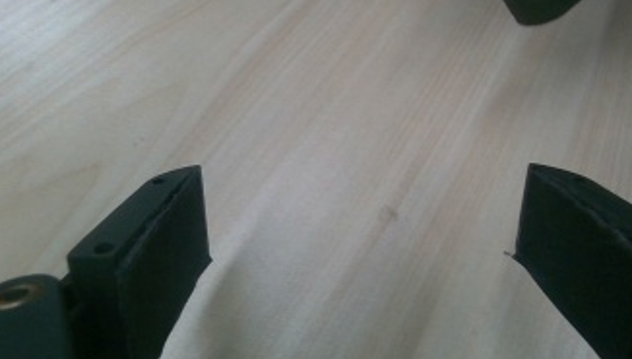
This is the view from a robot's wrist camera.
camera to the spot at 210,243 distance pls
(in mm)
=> 126
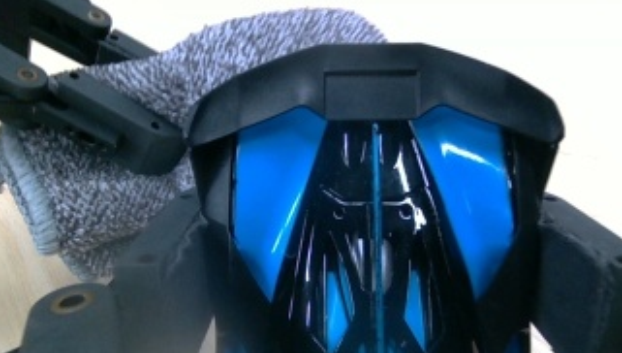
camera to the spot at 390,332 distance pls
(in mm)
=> 78
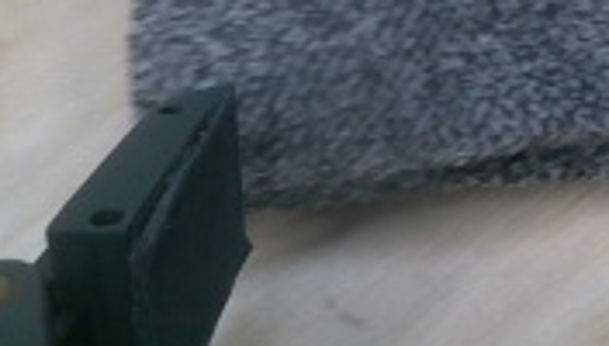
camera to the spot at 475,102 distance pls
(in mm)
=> 110
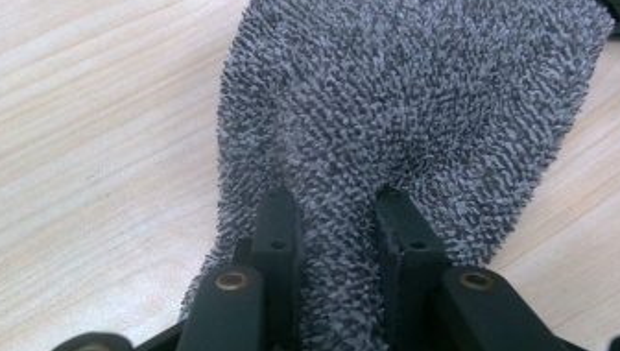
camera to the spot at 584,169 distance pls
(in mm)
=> 159
